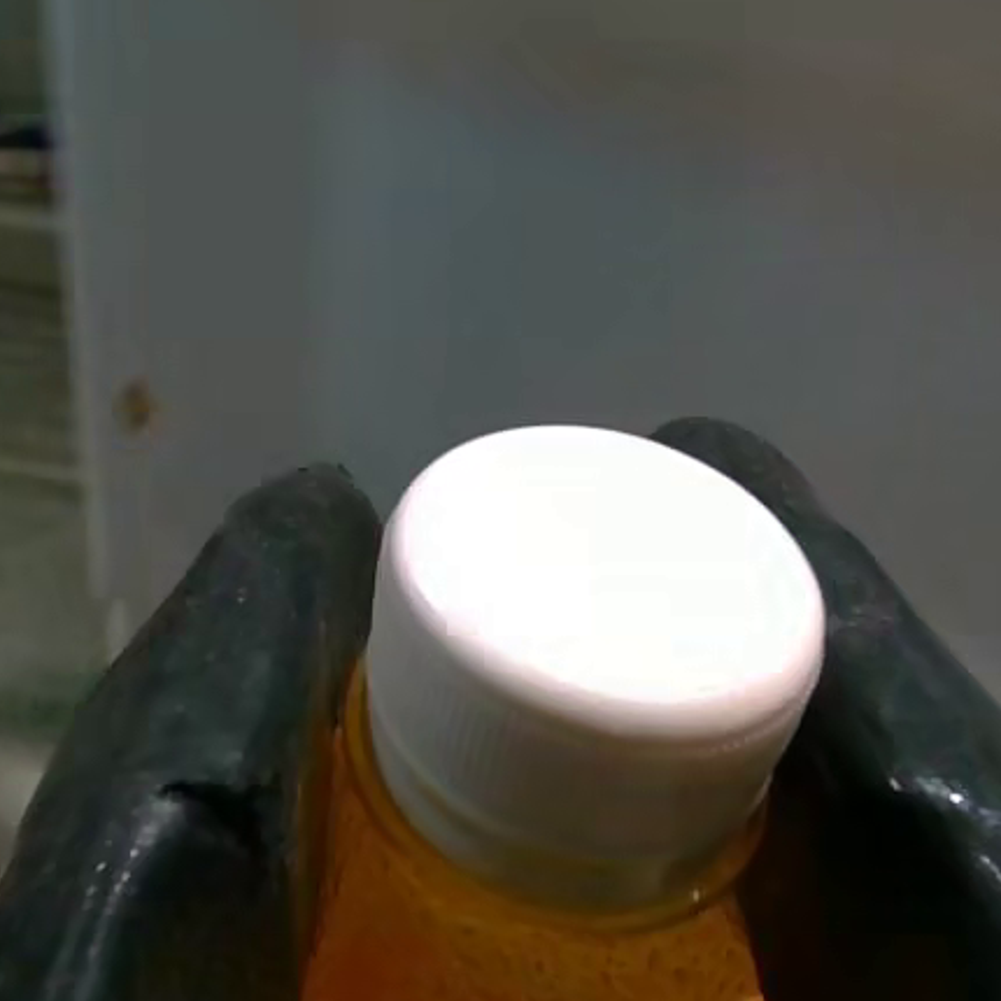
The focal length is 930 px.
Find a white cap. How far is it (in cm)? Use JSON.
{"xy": [599, 636], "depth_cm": 5.7}
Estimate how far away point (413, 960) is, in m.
0.063
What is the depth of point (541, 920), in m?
0.061
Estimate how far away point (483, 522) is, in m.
0.064
